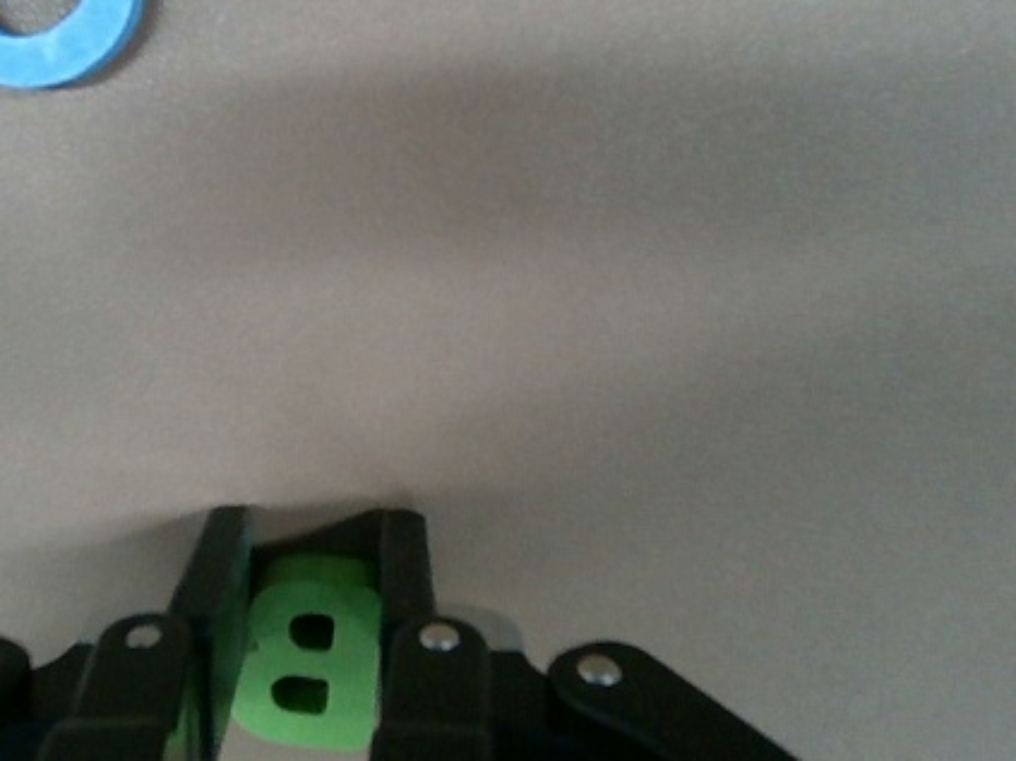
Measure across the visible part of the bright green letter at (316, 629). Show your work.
True size ≈ 3.2 cm
Edges: (298, 745), (329, 553)
Size in the image = √((329 - 298)² + (745 - 553)²) = 194 px
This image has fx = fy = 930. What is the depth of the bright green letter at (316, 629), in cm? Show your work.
Distance = focal length × true size / size in the image = 930 × 3.2 / 194 = 15.3 cm
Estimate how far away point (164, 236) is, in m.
0.15
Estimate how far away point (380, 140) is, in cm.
14.6
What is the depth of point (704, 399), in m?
0.15
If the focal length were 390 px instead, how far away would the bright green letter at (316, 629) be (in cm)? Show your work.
Distance = focal length × true size / size in the image = 390 × 3.2 / 194 = 6.4 cm
